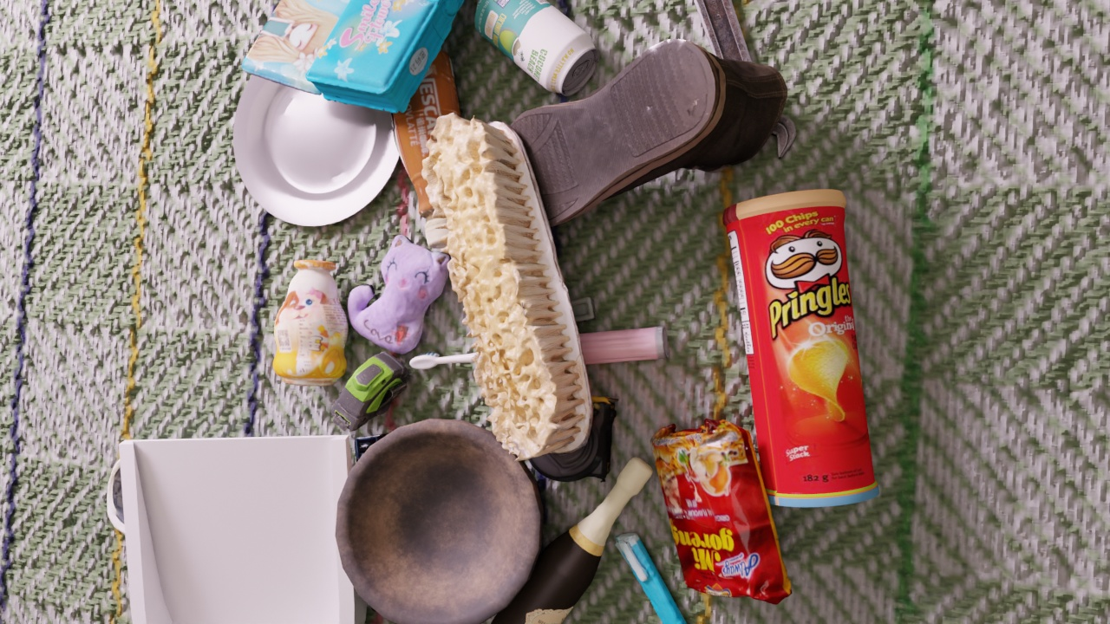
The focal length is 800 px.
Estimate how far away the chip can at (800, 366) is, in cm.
57.4
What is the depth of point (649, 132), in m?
0.570
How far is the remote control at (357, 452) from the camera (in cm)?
69.5
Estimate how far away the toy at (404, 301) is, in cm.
69.1
